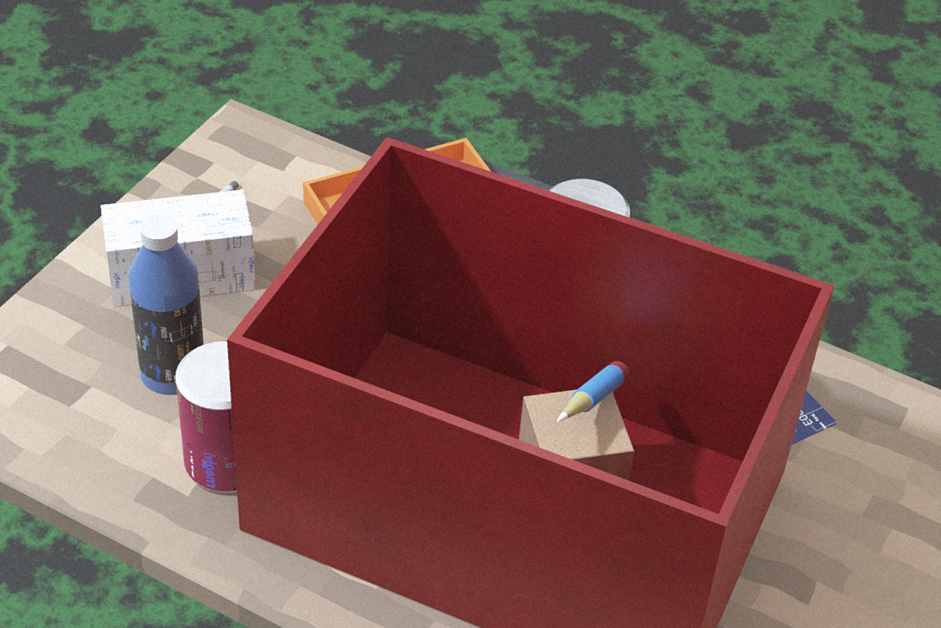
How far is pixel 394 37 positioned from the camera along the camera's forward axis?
10.033ft

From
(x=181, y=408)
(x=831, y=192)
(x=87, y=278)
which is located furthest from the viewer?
(x=831, y=192)

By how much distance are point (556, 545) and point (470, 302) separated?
0.315 metres

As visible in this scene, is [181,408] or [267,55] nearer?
[181,408]

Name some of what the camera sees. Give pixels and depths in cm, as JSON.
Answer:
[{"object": "box", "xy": [200, 234], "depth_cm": 158.3}]

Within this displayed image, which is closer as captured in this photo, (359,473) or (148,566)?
(359,473)

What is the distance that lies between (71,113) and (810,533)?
175.4 centimetres

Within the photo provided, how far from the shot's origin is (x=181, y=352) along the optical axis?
1507 millimetres

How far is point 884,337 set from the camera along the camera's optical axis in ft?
8.525

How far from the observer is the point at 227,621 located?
2.189m

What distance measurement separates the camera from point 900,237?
108.48 inches

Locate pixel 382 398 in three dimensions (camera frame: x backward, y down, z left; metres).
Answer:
(-1.250, 0.059, 0.062)

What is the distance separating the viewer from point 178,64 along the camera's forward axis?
2.975 metres

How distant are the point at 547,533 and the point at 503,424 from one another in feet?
0.876

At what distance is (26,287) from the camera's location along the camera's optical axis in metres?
1.624

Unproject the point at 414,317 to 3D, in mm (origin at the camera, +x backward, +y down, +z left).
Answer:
(-1570, 3, 49)

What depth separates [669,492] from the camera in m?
1.484

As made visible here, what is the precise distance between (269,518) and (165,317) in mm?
195
